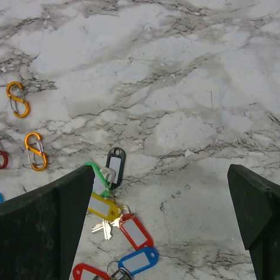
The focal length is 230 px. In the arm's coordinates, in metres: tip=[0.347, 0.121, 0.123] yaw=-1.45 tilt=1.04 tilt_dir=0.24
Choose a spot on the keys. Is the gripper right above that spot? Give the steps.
Keys: at (124, 224)
Spot straight below the gripper: (183, 171)
Gap right in the picture ≈ -0.068 m
Gap up in the picture ≈ -0.058 m
Picture right, in the arm's axes = (cos(yaw), sin(yaw)) = (cos(-1.45), sin(-1.45)) = (0.121, -0.993)
Picture up, in the arm's axes = (-sin(yaw), cos(yaw)) = (0.993, 0.121)
Move = gap right · picture right + gap up · picture up = -0.068 · (0.121, -0.993) + (-0.058) · (0.993, 0.121) = (-0.066, 0.061) m
New position = tip + move = (0.347, 0.121) + (-0.066, 0.061) = (0.281, 0.182) m
Distance to move = √((-0.066)² + 0.061²) = 0.090 m
Lined up (within 0.02 m)? 0.090 ≥ 0.02, so no
